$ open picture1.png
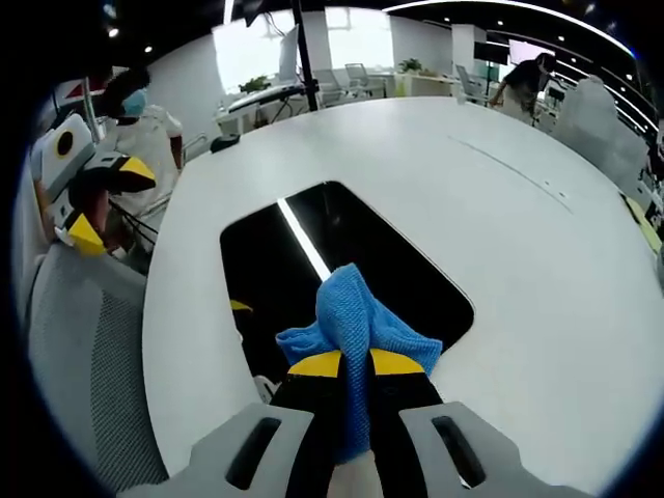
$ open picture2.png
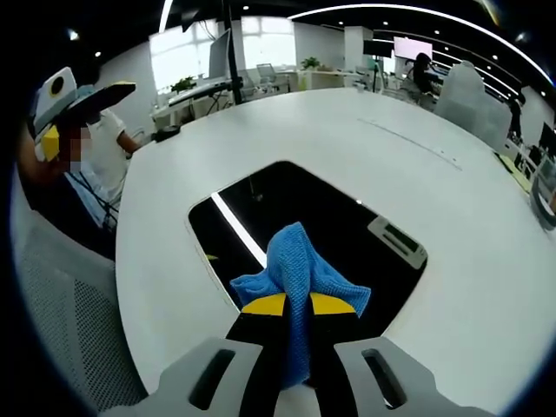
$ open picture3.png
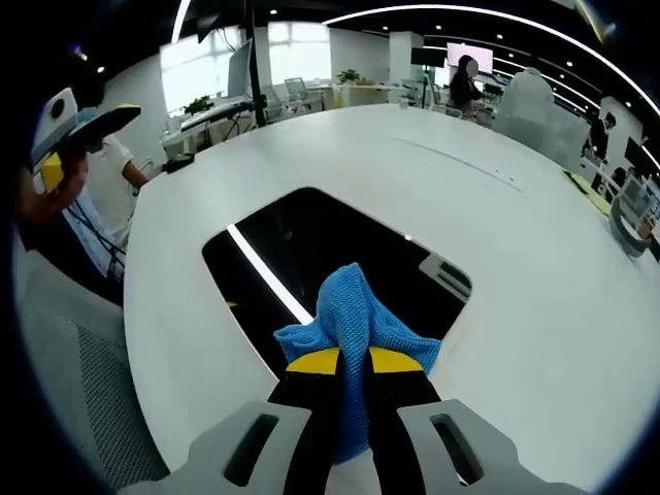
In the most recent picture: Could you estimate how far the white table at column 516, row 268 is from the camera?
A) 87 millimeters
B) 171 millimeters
B
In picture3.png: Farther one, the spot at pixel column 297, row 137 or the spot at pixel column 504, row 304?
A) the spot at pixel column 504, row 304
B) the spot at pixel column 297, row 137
B
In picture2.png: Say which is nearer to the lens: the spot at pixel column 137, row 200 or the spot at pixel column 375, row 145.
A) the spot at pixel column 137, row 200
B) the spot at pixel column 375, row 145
A
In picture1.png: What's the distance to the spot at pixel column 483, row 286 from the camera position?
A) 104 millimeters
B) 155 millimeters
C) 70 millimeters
B
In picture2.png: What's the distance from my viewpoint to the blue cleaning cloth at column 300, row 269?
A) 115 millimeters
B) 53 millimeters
A
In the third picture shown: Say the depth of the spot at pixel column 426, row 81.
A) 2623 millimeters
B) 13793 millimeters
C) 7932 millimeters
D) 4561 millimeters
A
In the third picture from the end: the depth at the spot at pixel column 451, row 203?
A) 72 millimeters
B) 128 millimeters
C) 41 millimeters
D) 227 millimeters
D
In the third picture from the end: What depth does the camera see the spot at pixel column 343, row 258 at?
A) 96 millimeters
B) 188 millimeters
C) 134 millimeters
B
